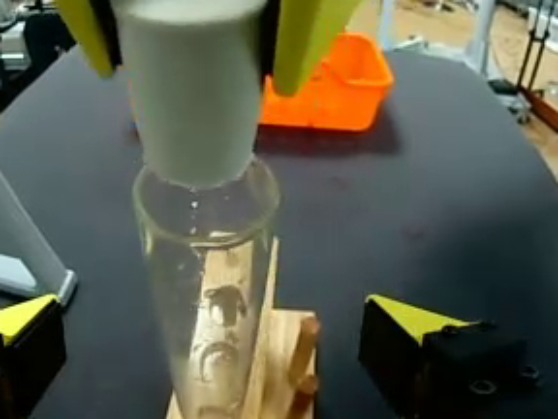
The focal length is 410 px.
Of point (105,348) and point (33,63), the camera is farther from point (33,63).
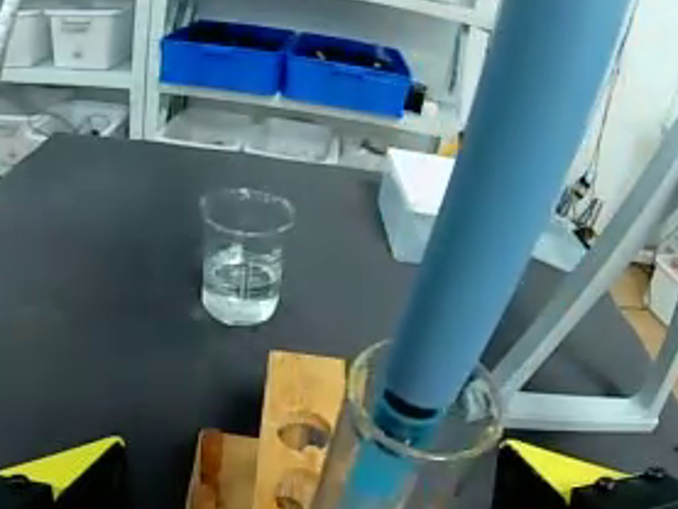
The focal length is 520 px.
Of point (277,431) and point (407,86), the camera is farther from point (407,86).
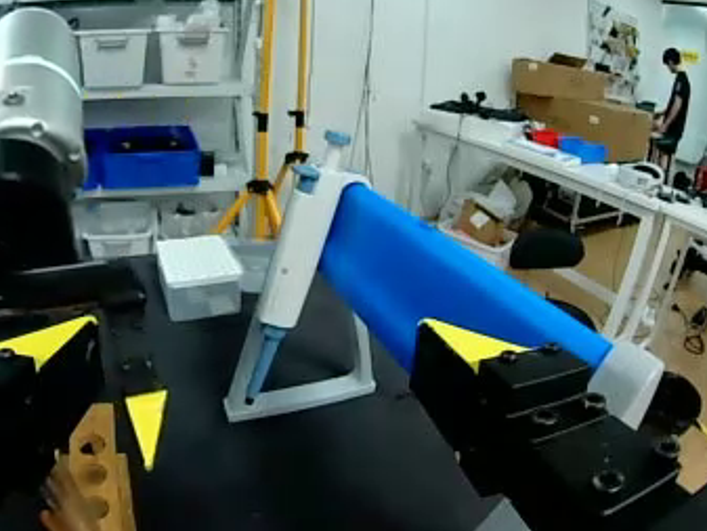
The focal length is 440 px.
Of the white box at (198,273) and point (382,78), the camera is farther from point (382,78).
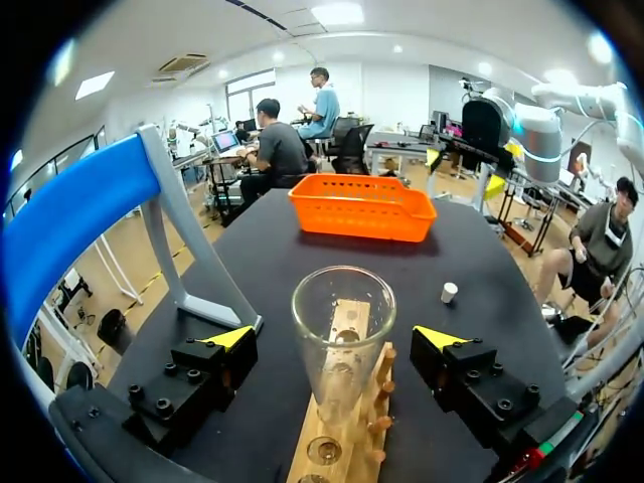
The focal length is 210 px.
Of point (180,316) and point (279,412), the camera is farther from point (180,316).
